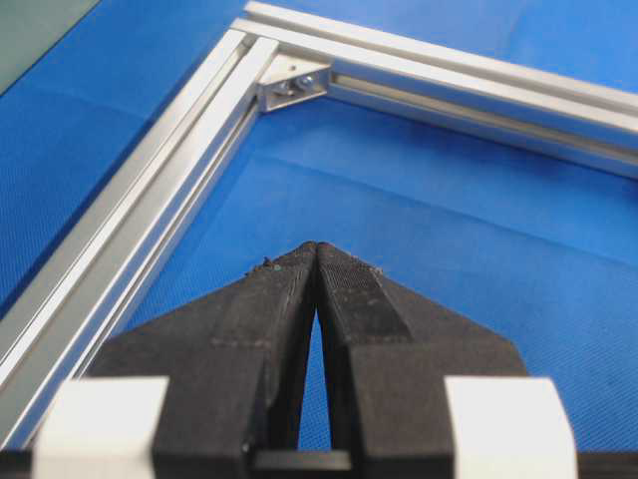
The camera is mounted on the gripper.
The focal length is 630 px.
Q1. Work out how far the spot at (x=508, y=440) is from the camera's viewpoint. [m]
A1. ~0.064 m.

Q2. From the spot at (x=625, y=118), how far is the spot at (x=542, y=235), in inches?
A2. ~2.6 in.

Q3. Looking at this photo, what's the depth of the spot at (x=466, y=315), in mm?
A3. ~254 mm.

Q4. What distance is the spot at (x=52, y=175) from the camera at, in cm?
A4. ~29.6 cm.

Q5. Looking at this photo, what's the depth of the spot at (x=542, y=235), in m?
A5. ~0.281 m.

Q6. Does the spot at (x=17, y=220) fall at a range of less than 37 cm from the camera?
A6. Yes.

